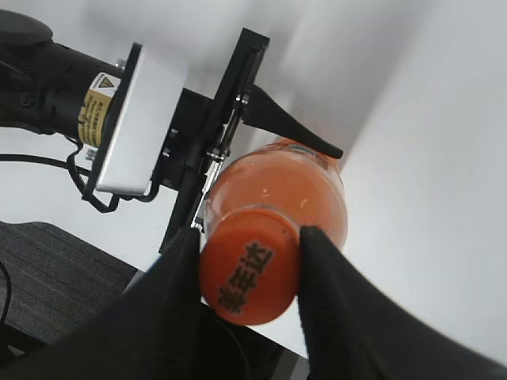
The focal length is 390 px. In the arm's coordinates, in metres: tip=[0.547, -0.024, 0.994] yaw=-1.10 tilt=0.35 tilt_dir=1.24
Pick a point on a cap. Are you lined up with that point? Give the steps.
Cap: at (246, 276)
Spot straight below the gripper: (251, 257)
Gap right in the picture ≈ 0.002 m
Gap up in the picture ≈ 0.002 m
Picture right, in the arm's axes = (cos(yaw), sin(yaw)) = (cos(-1.10), sin(-1.10)) = (0.454, -0.891)
Picture up, in the arm's axes = (-sin(yaw), cos(yaw)) = (0.891, 0.454)
Move = gap right * picture right + gap up * picture up = 0.002 * (0.454, -0.891) + 0.002 * (0.891, 0.454) = (0.003, -0.001) m
New position = tip + move = (0.547, -0.024) + (0.003, -0.001) = (0.550, -0.025) m
Length of the move = sqrt(0.003^2 + (-0.001)^2) = 0.003 m
Lined up (within 0.02 m)? 0.003 < 0.02, so yes
